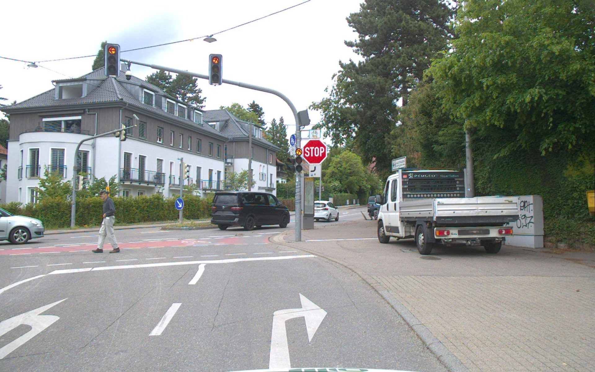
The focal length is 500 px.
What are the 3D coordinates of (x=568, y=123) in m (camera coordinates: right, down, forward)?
(6.61, -1.41, 12.42)

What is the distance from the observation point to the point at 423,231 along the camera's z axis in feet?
42.0

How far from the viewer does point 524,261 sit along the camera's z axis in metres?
10.8

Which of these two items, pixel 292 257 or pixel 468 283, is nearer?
pixel 468 283

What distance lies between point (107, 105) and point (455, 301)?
41964 millimetres

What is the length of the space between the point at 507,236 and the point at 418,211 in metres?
2.19

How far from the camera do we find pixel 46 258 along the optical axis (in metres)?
12.5

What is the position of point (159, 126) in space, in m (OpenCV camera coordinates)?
(-14.02, -5.34, 49.24)

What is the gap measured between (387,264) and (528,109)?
18.4 ft

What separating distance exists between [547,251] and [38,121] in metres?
45.4

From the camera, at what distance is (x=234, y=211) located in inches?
944

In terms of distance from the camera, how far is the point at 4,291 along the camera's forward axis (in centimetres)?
786

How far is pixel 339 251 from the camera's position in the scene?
537 inches

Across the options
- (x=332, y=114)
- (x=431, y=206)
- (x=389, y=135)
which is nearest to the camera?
(x=431, y=206)

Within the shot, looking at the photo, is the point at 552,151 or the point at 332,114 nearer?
the point at 552,151

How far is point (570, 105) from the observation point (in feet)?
39.0

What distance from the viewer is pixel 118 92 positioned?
145ft

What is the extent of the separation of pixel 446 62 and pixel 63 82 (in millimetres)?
42374

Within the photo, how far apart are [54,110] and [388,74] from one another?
31.8m

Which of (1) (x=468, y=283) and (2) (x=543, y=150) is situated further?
(2) (x=543, y=150)

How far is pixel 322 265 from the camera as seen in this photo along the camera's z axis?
1079 centimetres

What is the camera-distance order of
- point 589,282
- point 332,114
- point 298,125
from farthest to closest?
point 332,114 > point 298,125 > point 589,282

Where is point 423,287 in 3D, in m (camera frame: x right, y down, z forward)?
(1.89, 1.56, 7.83)
